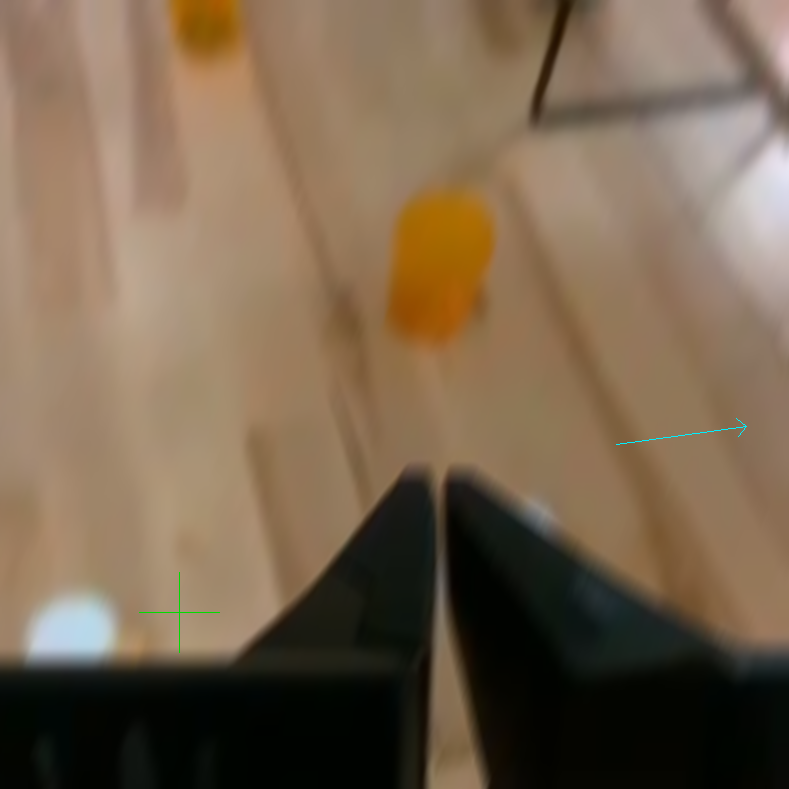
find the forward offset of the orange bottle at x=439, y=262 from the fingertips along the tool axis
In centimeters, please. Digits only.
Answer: 21.1
